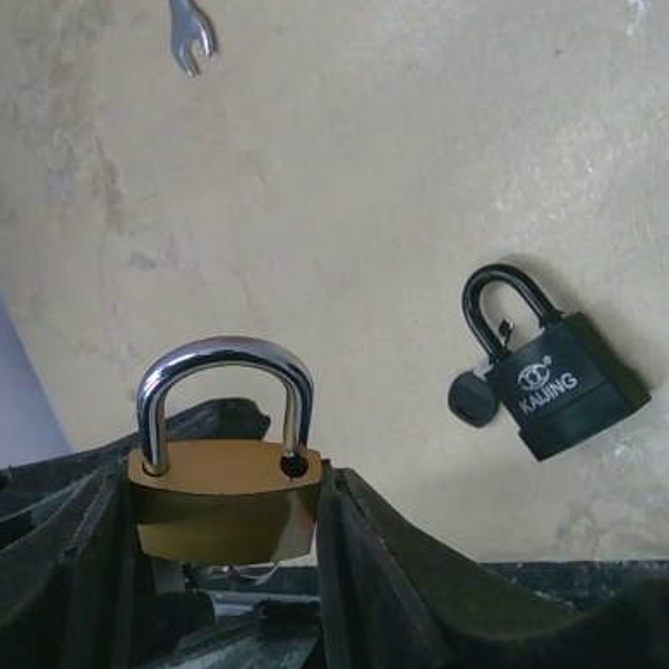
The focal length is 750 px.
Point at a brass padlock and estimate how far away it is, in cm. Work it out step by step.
Position in the image: (223, 491)
Endpoints: (226, 337), (226, 565)
Apparent size = 565 - 337 = 228 px
True size ~ 4.1 cm
Distance from the camera = focal length * true size / apparent size = 750 * 4.1 / 228 = 13.5 cm
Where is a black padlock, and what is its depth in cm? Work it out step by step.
Position in the image: (566, 388)
Endpoints: (494, 264), (595, 433)
Apparent size = sqrt((595 - 494)**2 + (433 - 264)**2) = 197 px
True size ~ 8.5 cm
Distance from the camera = focal length * true size / apparent size = 750 * 8.5 / 197 = 32.4 cm
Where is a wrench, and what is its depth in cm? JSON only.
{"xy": [187, 23], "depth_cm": 43.9}
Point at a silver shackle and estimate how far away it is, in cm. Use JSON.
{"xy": [218, 352], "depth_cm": 13.4}
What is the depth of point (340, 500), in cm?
11.8
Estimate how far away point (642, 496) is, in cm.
33.5
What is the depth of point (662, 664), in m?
0.036
